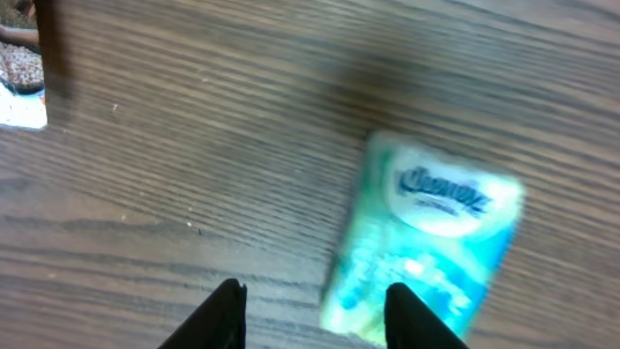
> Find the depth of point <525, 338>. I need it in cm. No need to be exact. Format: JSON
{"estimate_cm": 15}
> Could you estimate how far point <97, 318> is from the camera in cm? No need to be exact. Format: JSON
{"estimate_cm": 19}
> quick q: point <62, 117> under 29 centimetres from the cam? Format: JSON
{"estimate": true}
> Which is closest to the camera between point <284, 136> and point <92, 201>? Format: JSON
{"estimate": "point <284, 136>"}
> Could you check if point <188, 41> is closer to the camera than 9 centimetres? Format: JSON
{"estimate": false}
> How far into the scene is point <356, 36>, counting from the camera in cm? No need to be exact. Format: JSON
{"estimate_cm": 13}
